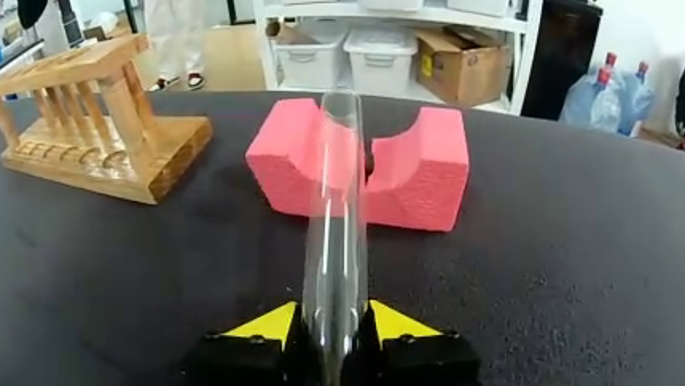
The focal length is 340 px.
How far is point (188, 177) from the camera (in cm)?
18.0
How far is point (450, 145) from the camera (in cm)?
12.7
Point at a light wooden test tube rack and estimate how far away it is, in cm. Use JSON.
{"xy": [131, 153], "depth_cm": 15.9}
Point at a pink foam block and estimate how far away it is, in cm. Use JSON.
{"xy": [421, 166], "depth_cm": 12.4}
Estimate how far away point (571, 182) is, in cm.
16.6
